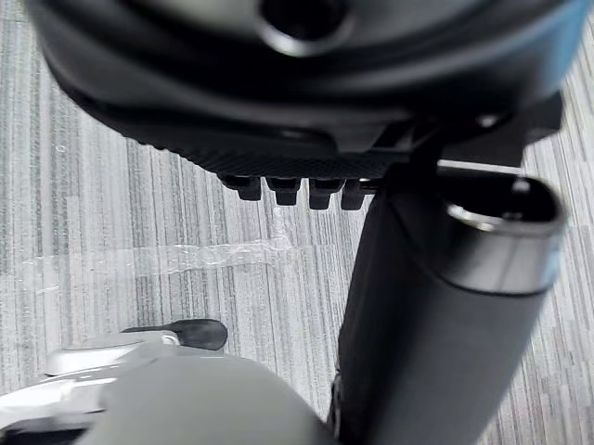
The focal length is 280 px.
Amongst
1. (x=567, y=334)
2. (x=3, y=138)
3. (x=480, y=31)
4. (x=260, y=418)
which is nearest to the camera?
(x=480, y=31)

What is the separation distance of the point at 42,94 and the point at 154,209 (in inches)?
11.58

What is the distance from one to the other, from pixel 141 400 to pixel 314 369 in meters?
0.595

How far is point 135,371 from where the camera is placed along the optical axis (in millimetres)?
143

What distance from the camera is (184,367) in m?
0.121

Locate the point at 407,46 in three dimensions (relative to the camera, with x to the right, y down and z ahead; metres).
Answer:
(0.016, -0.030, 0.043)

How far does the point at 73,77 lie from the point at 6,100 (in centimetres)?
72.0

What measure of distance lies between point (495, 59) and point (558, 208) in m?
0.025

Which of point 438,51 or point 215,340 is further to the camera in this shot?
point 215,340

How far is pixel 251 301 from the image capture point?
1.973 ft

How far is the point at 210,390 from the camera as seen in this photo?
0.098 metres

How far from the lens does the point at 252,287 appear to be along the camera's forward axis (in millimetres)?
605

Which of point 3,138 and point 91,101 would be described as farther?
point 3,138

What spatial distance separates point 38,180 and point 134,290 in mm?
261

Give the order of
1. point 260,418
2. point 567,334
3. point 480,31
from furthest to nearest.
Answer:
point 567,334 > point 260,418 > point 480,31

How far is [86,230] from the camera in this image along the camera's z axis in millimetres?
516

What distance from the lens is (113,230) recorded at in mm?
529

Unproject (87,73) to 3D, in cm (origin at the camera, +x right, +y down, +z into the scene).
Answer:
(-3.7, -2.7, 4.6)

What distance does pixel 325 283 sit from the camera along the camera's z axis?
0.661 metres

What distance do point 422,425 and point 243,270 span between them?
57.4 centimetres

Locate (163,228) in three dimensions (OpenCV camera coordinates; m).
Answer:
(-0.291, -0.013, 0.557)

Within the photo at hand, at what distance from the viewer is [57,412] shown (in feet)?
0.550

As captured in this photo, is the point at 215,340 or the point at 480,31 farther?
the point at 215,340
